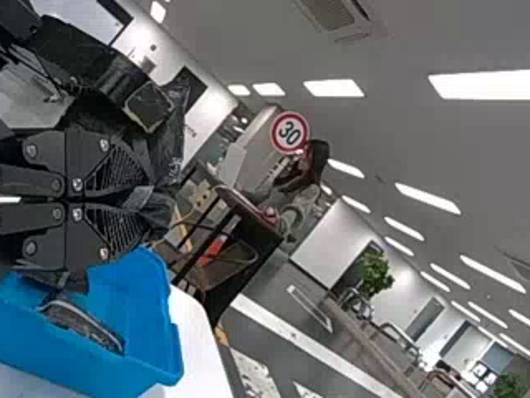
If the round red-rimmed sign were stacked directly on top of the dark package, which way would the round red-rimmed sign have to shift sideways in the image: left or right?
left

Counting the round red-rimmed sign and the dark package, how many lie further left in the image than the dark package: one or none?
none

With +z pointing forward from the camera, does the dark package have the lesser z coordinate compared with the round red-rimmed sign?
yes

